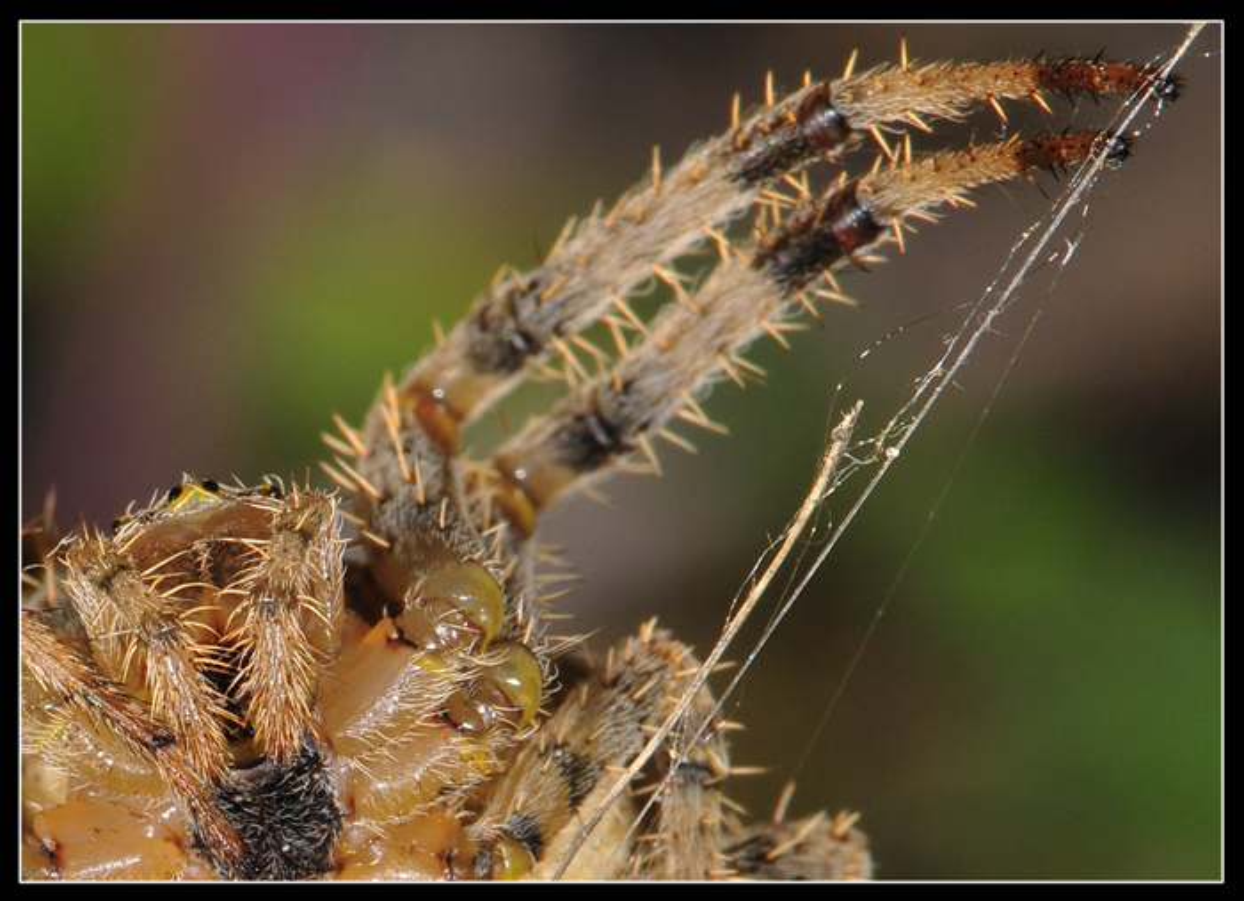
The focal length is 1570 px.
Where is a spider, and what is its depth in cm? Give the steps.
Position in the image: (450, 548)
Endpoints: (50, 868), (1072, 59)
Span in the image = √((1072 - 50)² + (868 - 59)²) = 1303 px
Actual span ≈ 1.4 cm
Depth = focal length · actual span / span in the image = 1570 · 1.4 / 1303 = 1.7 cm
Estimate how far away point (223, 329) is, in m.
0.026
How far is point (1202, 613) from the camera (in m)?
0.024
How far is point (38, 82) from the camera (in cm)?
2.5
